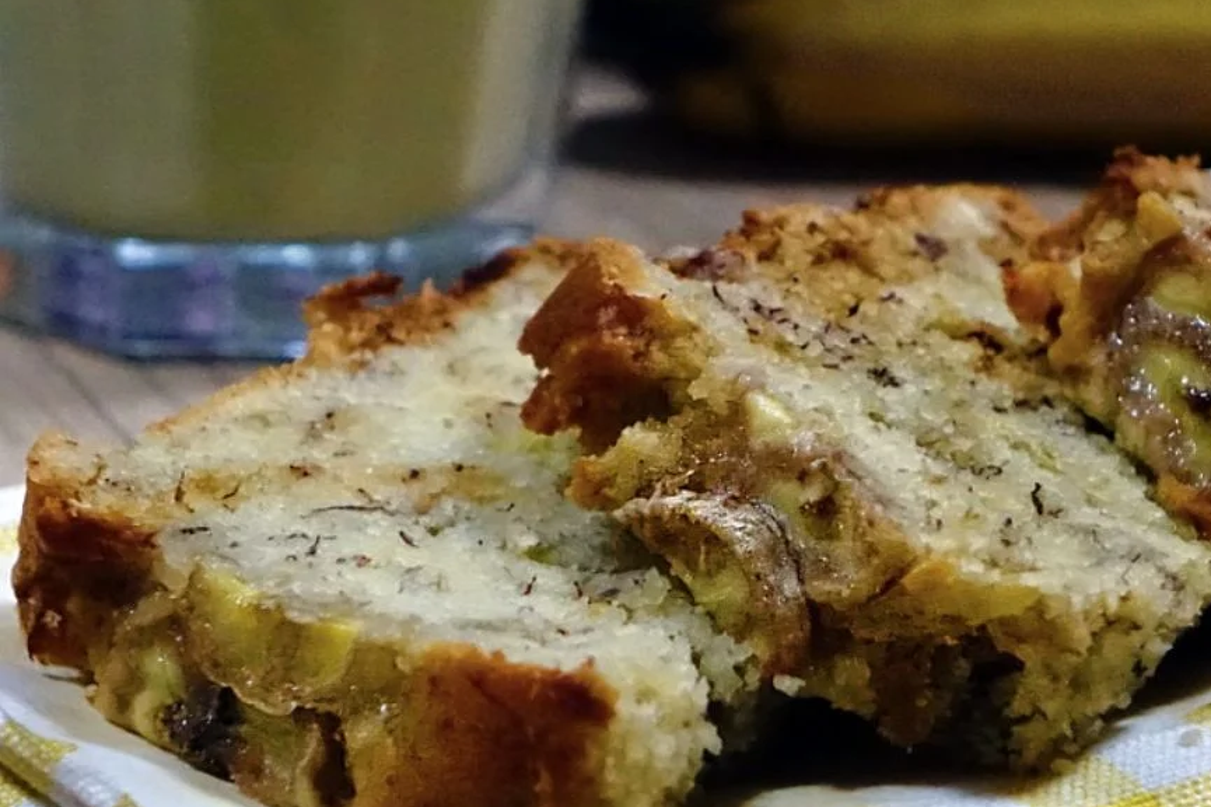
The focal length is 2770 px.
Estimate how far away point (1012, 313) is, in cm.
34.2
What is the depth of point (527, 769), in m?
0.265
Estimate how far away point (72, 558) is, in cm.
28.6
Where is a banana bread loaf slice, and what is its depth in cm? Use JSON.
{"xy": [388, 600], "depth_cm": 27.9}
